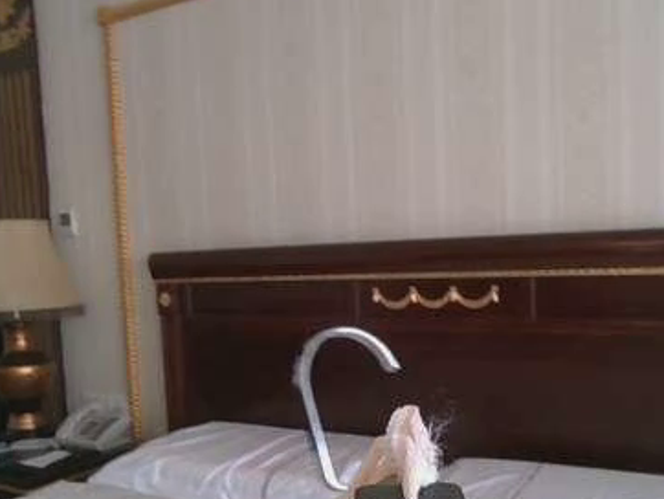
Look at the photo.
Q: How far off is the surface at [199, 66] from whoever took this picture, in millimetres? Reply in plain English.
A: From the viewpoint of this photo, the surface at [199, 66] is 2295 millimetres away.
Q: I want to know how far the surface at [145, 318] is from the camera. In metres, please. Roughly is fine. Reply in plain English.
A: Looking through the camera, the surface at [145, 318] is about 2.46 metres away.
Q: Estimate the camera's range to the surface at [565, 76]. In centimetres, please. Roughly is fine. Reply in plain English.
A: The camera is separated from the surface at [565, 76] by 169 centimetres.
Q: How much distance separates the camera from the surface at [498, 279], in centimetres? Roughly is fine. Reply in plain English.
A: The surface at [498, 279] appears at a camera distance of 173 centimetres.
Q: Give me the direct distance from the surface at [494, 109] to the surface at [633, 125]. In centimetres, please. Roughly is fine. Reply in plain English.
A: The estimated distance from the surface at [633, 125] to the surface at [494, 109] is 33 centimetres.
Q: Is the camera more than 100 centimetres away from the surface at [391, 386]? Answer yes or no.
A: Yes
